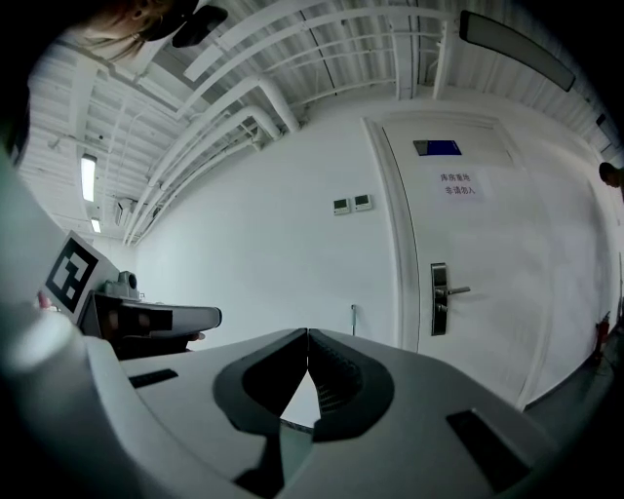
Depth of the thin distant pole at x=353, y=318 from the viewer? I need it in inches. 26.5
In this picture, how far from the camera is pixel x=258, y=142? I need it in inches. 40.0
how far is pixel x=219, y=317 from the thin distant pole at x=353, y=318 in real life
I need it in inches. 26.4
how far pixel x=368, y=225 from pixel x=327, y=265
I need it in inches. 11.6
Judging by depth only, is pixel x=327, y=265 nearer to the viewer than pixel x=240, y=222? yes
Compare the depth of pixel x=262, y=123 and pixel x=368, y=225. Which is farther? pixel x=262, y=123
